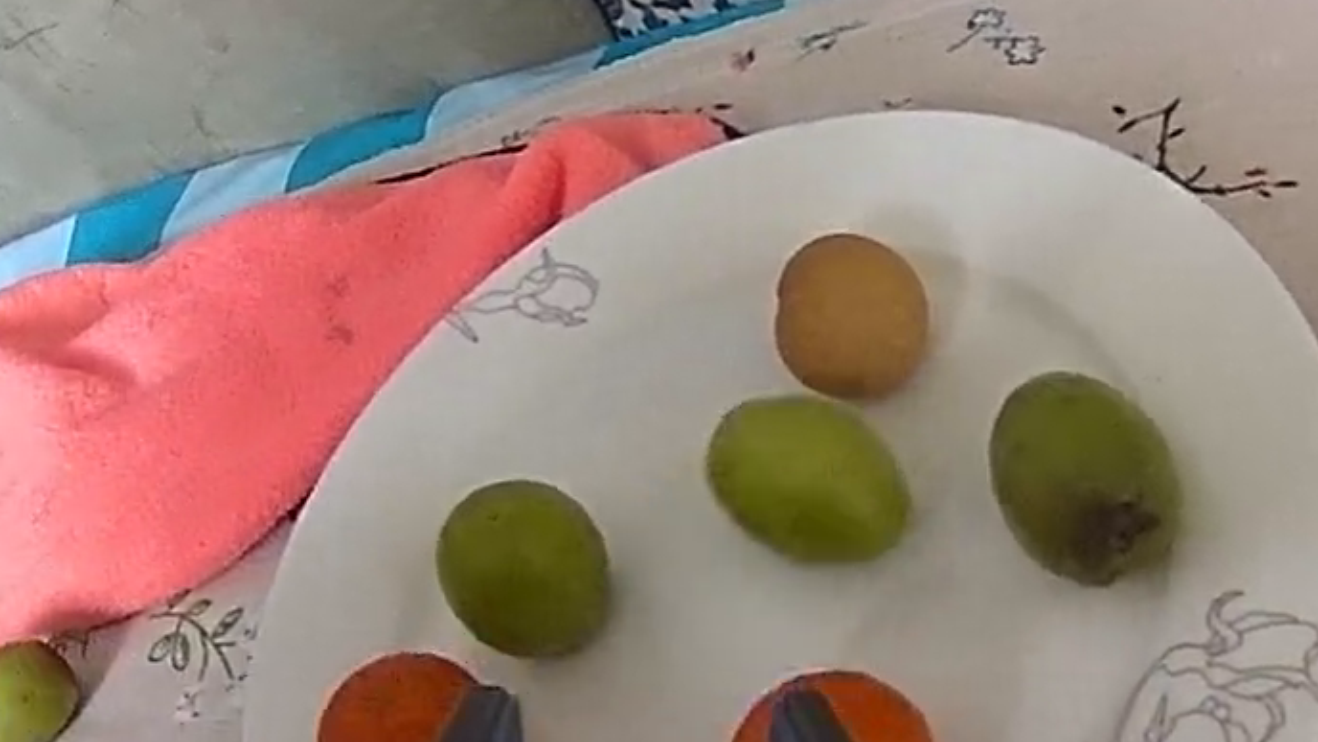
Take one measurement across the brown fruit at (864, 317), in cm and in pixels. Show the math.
Physical span ≈ 2.8 cm
Opposite edges: (774, 317), (931, 317)
Apparent span = 931 − 774 = 157 px
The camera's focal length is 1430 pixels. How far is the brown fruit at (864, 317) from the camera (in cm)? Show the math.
Depth = focal length × physical span ÷ apparent span = 1430 × 2.8 ÷ 157 = 25.5 cm
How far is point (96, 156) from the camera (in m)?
0.493
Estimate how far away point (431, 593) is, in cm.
27.8
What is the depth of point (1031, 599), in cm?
22.0
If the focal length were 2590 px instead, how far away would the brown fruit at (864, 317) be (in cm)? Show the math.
Depth = focal length × physical span ÷ apparent span = 2590 × 2.8 ÷ 157 = 46.2 cm
